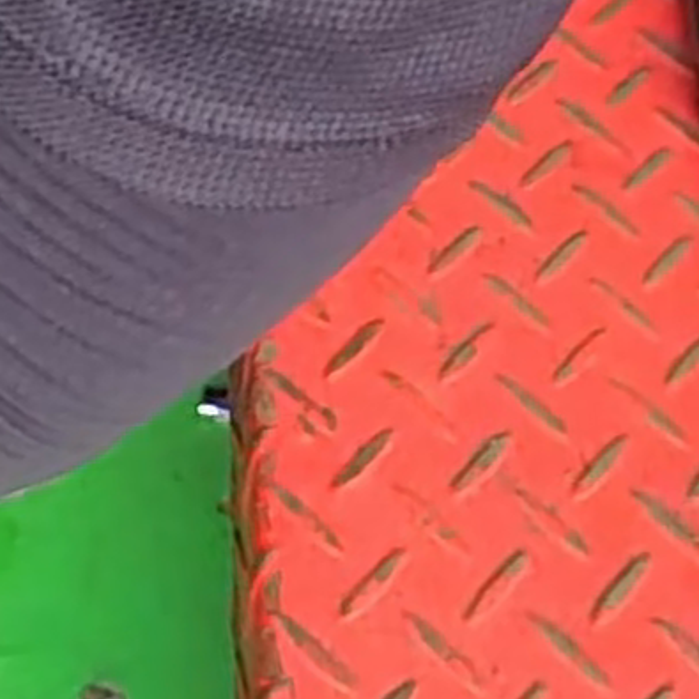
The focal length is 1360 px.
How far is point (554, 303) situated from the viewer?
1.338ft

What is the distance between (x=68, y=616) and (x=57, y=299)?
26.7cm

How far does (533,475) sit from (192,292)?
15.8cm

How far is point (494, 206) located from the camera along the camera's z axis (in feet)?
1.384

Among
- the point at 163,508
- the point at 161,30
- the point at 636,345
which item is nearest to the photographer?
the point at 161,30

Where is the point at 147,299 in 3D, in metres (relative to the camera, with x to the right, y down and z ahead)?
(-0.036, -0.009, 0.239)

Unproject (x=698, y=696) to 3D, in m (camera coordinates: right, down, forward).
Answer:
(0.087, 0.087, 0.353)

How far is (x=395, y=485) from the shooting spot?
1.197 ft

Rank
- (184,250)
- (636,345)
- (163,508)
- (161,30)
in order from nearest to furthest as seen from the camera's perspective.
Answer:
(161,30) → (184,250) → (636,345) → (163,508)

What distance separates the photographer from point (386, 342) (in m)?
0.388

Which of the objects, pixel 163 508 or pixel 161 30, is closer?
pixel 161 30

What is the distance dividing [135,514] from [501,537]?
185mm

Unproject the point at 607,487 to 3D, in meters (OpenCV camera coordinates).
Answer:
(0.070, 0.037, 0.379)

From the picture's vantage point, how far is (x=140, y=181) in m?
0.219

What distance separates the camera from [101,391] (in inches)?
10.03

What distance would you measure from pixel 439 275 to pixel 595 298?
47mm

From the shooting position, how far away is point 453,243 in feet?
1.346

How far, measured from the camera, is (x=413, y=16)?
0.205 m

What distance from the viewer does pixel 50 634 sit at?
47.2 cm

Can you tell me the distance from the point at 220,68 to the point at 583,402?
21.2 cm

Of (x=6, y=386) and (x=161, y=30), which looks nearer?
(x=161, y=30)

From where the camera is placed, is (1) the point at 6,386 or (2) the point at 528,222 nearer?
(1) the point at 6,386

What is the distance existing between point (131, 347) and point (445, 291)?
16.9cm
